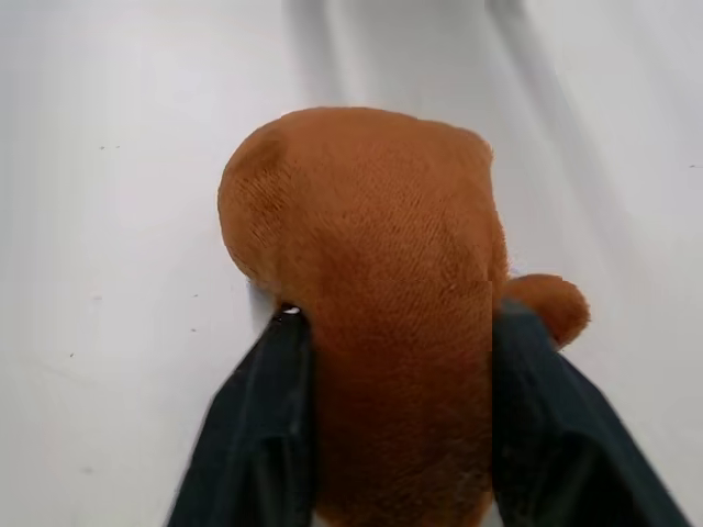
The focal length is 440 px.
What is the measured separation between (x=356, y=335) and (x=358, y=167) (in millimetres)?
30

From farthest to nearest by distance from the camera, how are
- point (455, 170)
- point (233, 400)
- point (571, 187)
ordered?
point (571, 187) → point (455, 170) → point (233, 400)

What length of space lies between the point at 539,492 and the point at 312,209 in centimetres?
5.7

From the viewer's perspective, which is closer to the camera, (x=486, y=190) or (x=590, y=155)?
(x=486, y=190)

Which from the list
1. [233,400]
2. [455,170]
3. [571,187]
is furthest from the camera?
[571,187]

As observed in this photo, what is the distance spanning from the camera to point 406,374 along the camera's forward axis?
0.067 m

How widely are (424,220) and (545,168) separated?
11.2 centimetres

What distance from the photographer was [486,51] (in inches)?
7.29

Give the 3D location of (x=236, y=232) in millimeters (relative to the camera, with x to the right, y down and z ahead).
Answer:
(-24, -7, 92)

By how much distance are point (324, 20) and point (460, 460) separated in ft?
0.576

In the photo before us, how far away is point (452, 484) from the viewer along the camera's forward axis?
0.067 m

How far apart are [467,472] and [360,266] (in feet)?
0.120

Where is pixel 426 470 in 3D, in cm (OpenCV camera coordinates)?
(1.2, 3.2, 6.6)

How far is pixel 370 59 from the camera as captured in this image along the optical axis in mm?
175

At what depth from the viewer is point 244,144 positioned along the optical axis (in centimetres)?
9.7

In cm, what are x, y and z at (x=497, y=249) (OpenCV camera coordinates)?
(2.8, -0.3, 8.2)

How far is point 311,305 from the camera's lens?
0.074 m

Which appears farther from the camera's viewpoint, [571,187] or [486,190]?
[571,187]

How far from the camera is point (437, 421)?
67 millimetres

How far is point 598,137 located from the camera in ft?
0.571

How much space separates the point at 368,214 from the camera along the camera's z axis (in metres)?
0.074

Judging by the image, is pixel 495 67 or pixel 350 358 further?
pixel 495 67

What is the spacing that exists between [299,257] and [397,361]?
0.99 inches
